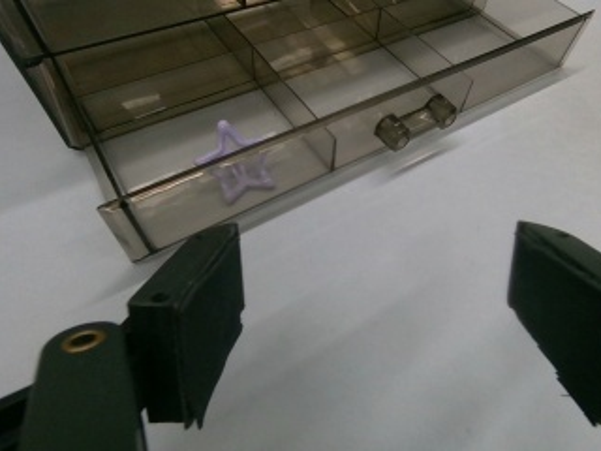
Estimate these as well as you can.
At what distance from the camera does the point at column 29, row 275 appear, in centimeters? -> approx. 13.9 centimeters
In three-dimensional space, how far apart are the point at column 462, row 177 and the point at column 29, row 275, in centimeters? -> approx. 16.0 centimeters
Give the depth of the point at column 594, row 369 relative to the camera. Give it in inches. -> approx. 2.6 inches
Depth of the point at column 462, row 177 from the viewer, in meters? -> approx. 0.161 meters
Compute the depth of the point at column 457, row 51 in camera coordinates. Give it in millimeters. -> approx. 214 millimeters
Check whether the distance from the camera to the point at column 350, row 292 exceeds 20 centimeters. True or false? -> false
